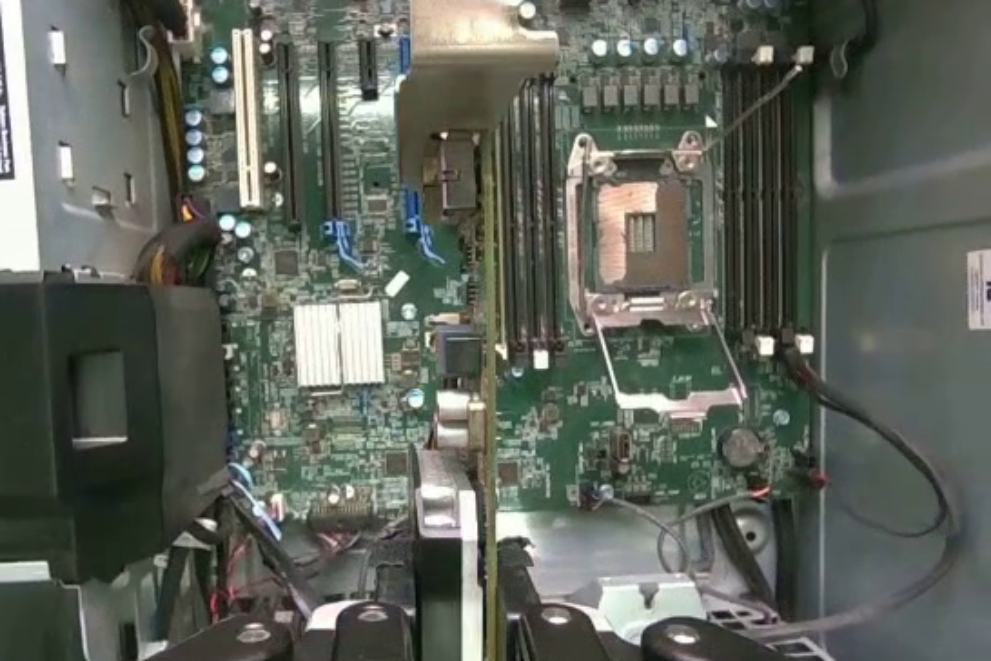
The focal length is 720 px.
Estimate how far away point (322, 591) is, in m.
0.38
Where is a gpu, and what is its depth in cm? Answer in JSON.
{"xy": [447, 540], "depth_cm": 13.2}
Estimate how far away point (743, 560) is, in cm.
39.4
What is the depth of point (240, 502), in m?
0.28
